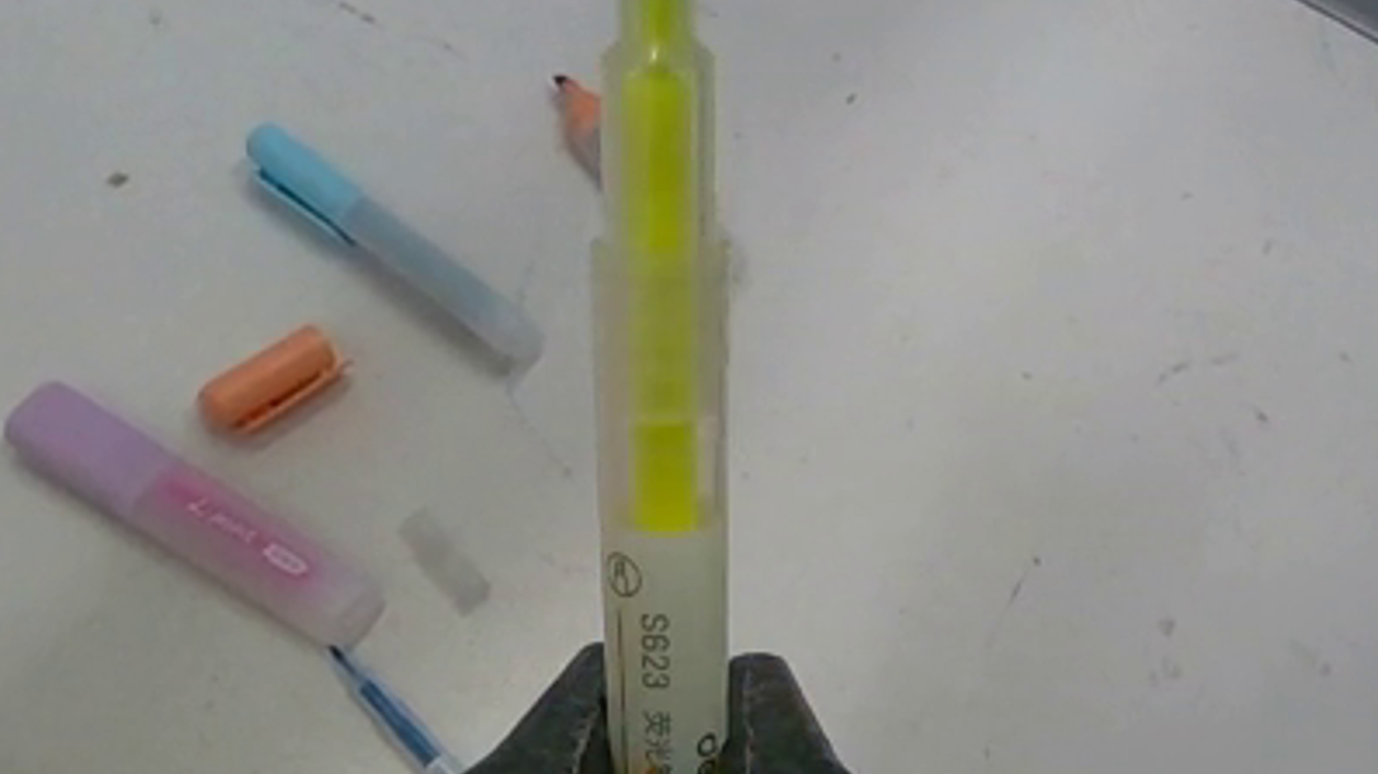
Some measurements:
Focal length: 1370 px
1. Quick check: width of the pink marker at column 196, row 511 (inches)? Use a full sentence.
To grasp the pink marker at column 196, row 511, the gripper must open about 1.0 inches.
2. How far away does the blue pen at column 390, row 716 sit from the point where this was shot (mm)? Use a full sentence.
From the lens, the blue pen at column 390, row 716 is about 384 millimetres away.
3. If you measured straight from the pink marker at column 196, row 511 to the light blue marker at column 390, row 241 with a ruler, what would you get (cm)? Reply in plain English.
Straight-line distance, the pink marker at column 196, row 511 to the light blue marker at column 390, row 241: 11.1 centimetres.
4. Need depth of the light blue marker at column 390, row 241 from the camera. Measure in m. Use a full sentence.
The light blue marker at column 390, row 241 lies at roughly 0.440 metres from the camera.
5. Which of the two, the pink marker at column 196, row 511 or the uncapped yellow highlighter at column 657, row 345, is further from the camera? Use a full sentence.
Of the pink marker at column 196, row 511 and the uncapped yellow highlighter at column 657, row 345, the one with the larger depth is the pink marker.
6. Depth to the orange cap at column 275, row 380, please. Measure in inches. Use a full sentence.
The estimated depth of the orange cap at column 275, row 380 from the camera is 16.1 inches.
